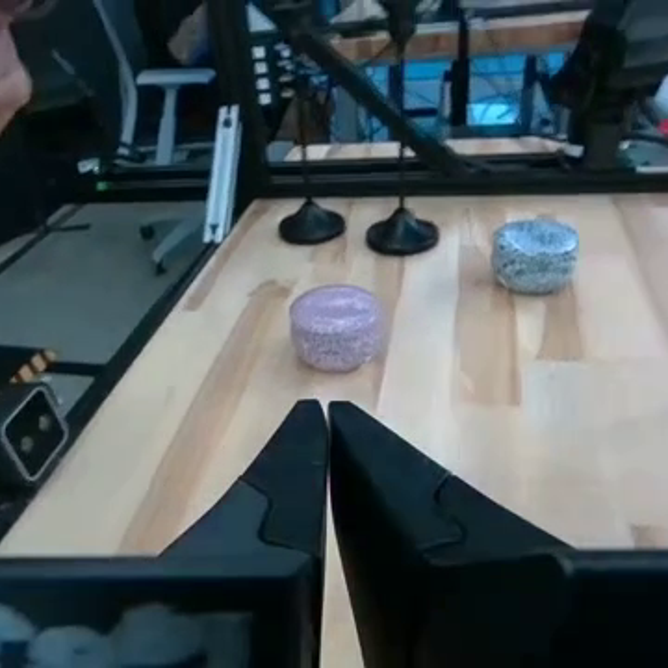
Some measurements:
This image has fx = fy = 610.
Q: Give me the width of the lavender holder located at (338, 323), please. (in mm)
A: 61 mm.
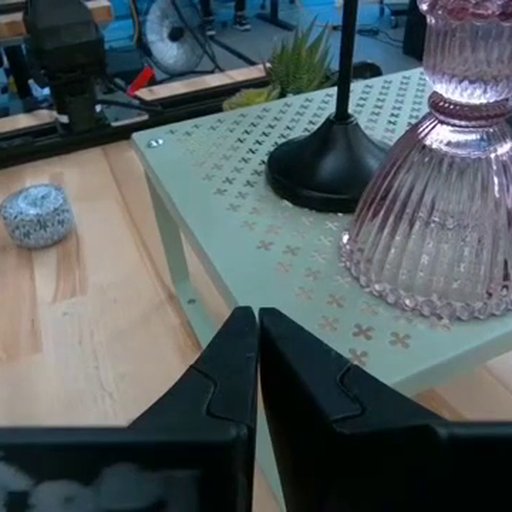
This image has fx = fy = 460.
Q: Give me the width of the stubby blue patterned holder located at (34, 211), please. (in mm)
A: 60 mm.
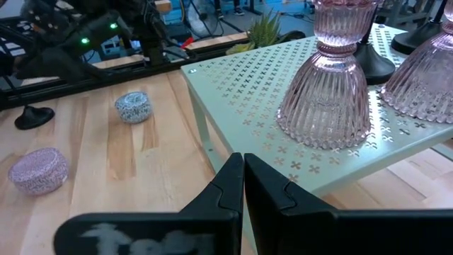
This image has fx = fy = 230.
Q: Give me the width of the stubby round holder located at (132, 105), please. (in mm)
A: 58 mm.
